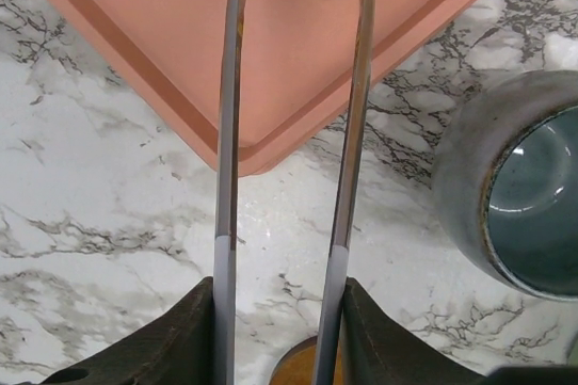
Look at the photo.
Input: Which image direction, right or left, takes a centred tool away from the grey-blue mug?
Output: left
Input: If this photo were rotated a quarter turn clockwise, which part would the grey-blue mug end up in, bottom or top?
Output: bottom
